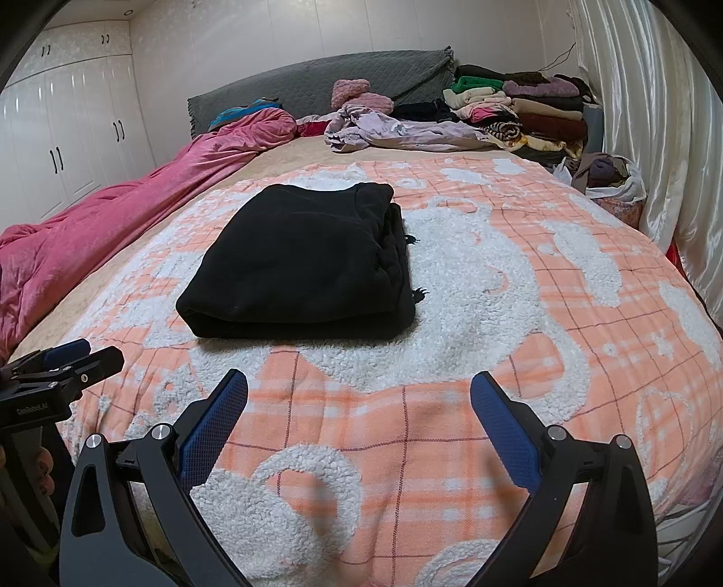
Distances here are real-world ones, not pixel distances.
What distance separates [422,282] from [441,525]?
0.20m

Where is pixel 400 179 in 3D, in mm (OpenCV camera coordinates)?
(83, -234, 516)

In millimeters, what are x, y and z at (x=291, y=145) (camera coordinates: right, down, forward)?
(-356, -796, 1273)

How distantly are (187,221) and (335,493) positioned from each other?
2.111ft

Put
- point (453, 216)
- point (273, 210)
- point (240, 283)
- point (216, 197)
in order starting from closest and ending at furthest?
1. point (240, 283)
2. point (273, 210)
3. point (453, 216)
4. point (216, 197)

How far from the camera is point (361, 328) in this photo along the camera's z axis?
207 mm

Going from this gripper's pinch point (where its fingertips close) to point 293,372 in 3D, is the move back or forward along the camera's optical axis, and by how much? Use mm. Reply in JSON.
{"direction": "forward", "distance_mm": 64}

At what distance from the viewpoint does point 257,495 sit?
0.425 feet

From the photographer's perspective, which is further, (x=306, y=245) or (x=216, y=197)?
(x=216, y=197)

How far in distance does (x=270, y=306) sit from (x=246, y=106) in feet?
7.27

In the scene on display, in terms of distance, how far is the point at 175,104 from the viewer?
1706mm

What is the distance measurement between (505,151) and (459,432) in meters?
0.95

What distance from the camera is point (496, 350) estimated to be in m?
0.18

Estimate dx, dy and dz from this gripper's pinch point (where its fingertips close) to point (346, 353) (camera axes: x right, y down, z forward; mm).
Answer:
(-11, 5, 72)

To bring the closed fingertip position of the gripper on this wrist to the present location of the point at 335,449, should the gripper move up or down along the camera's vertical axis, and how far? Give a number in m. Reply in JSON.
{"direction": "down", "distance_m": 0.056}

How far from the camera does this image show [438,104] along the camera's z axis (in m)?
1.51

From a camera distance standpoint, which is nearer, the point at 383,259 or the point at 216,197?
the point at 383,259

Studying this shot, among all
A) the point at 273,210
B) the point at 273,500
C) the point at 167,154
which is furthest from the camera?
the point at 167,154

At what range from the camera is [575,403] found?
13.4cm

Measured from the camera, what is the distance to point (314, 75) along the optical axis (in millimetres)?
1553

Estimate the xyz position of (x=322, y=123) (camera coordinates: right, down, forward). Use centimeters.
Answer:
(-23.3, -109.3, 149.6)

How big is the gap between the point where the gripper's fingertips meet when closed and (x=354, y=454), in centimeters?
5.9

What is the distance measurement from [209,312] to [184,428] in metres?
0.15

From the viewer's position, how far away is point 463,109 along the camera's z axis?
1.33 m

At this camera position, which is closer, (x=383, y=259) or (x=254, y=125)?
(x=383, y=259)

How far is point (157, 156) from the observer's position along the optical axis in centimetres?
203.7

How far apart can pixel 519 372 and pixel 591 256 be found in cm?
21.8
